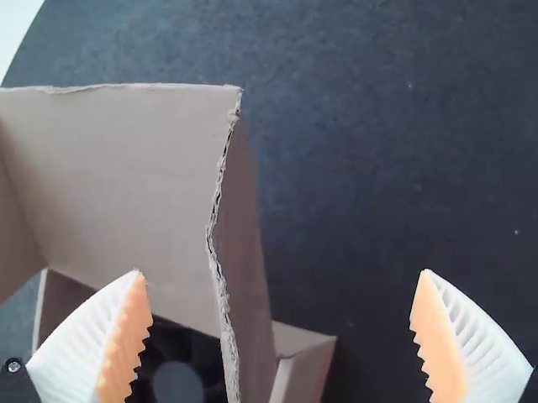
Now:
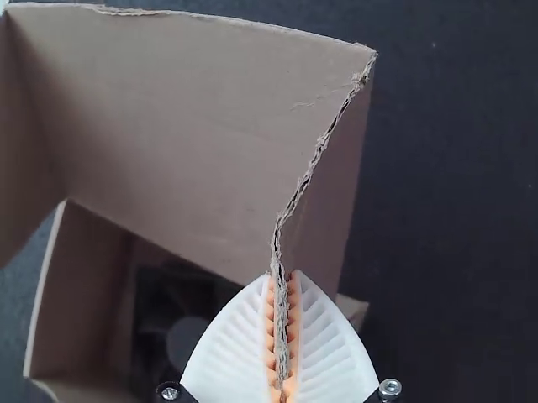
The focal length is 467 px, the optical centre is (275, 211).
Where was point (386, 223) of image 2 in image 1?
[356, 271]
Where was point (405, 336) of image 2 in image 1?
[378, 382]
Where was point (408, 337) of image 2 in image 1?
[380, 383]
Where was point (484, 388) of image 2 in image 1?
out of view
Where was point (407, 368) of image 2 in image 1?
out of view
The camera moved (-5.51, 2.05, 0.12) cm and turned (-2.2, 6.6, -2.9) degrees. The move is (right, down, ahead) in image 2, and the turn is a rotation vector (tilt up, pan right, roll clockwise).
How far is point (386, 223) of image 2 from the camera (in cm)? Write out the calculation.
Same point in image 1: (356, 271)
Lens distortion: small
Without the rotation = (356, 271) rotated by (2.2, -6.6, 2.9) degrees = (299, 255)
Shift in x = 299 − 386 = -87 px
Pixels from centre = 299 − 275 = 24 px
Depth = (focal length × move right − pixels from centre × move ahead) ÷ shift = (467 × (-5.51) − 24 × 0.12) ÷ (-87) = (-2573.17 − 2.88) ÷ (-87) = -2576.05 ÷ (-87) = 29.6 cm
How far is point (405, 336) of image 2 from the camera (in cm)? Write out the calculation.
Same point in image 1: (378, 382)
Lens distortion: too large to triangulate
Depth ≈ 27.7 cm
